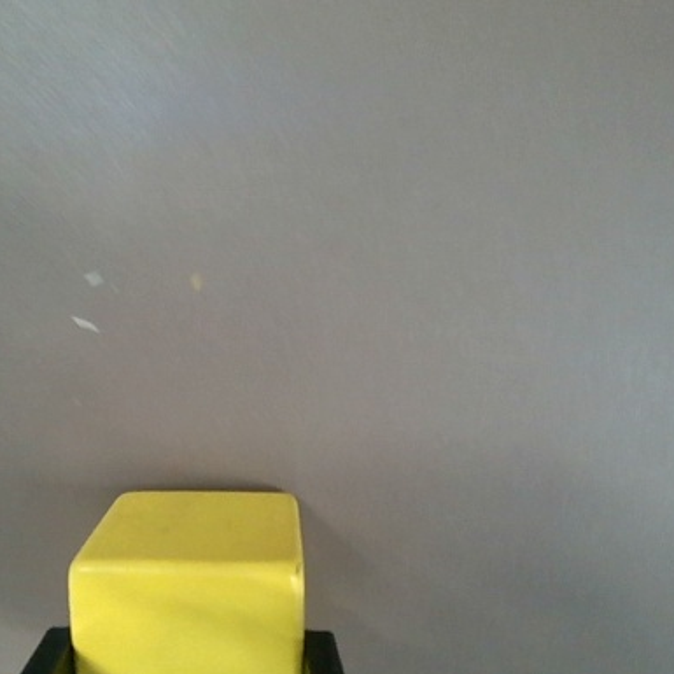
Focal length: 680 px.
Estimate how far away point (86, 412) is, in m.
0.187
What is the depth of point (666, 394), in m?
0.177
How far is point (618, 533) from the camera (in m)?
0.186
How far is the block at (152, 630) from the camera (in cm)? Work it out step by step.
Actual size ≈ 4.9 cm
Edge pixels: (70, 630), (303, 630)
Apparent size = 303 − 70 = 233 px
Distance = focal length × actual size / apparent size = 680 × 4.9 / 233 = 14.3 cm
